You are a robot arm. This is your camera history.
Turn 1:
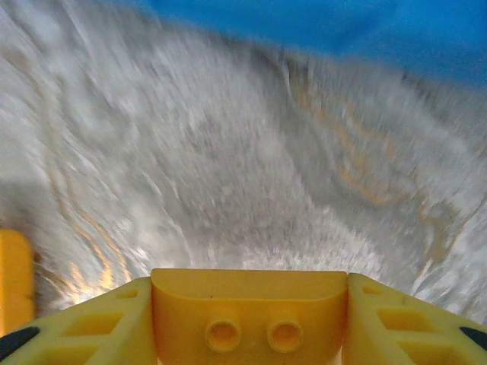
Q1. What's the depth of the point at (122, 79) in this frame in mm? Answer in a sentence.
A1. From the viewpoint of this photo, the point at (122, 79) is 127 millimetres away.

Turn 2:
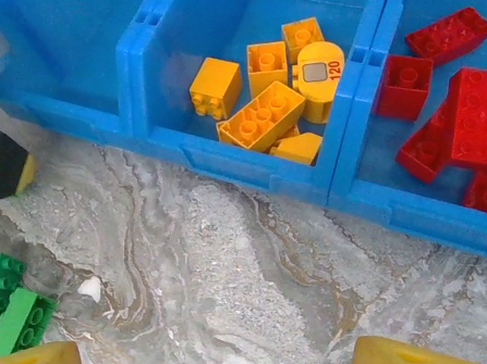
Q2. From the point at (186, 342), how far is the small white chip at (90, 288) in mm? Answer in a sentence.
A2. The actual distance between the point at (186, 342) and the small white chip at (90, 288) is close to 92 millimetres.

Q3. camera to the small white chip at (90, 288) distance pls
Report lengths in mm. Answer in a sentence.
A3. Measured from the camera, the small white chip at (90, 288) is 334 millimetres away.

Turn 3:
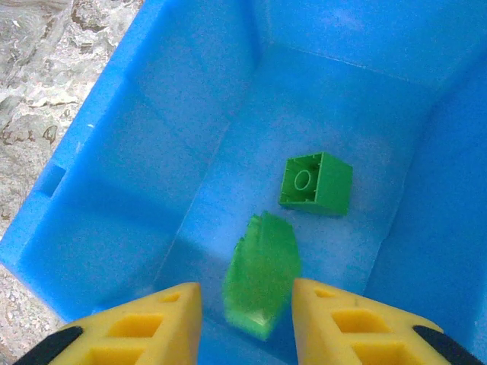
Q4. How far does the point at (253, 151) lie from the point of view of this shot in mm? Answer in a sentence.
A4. The point at (253, 151) has a depth from the camera of 212 millimetres.

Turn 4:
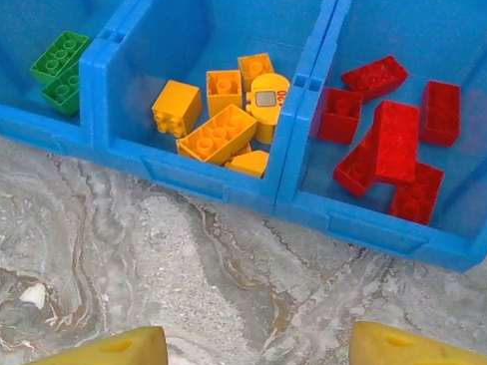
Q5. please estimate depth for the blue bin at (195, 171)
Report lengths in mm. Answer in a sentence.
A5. Looking through the camera, the blue bin at (195, 171) is about 304 millimetres away.

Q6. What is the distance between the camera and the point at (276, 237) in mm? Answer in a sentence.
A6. In camera coordinates, the point at (276, 237) has a depth of 335 millimetres.

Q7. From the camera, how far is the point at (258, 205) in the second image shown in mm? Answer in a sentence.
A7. The distance between the lens and the point at (258, 205) in the second image shown is 350 millimetres.

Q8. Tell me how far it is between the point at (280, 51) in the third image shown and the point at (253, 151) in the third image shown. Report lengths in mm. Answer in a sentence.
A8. The vector from the point at (280, 51) in the third image shown to the point at (253, 151) in the third image shown has a length of 81 millimetres.

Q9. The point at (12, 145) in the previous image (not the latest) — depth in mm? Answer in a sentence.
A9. The point at (12, 145) in the previous image (not the latest) has a depth from the camera of 254 millimetres.

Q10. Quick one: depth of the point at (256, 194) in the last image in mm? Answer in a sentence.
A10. Relative to the camera, the point at (256, 194) in the last image sits at a depth of 292 millimetres.

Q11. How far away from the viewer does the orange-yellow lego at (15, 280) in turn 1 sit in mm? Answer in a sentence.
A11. Looking through the camera, the orange-yellow lego at (15, 280) in turn 1 is about 117 millimetres away.

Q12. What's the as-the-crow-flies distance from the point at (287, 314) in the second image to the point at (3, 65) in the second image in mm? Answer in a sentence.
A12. The distance separating the point at (287, 314) in the second image and the point at (3, 65) in the second image is roughly 280 millimetres.

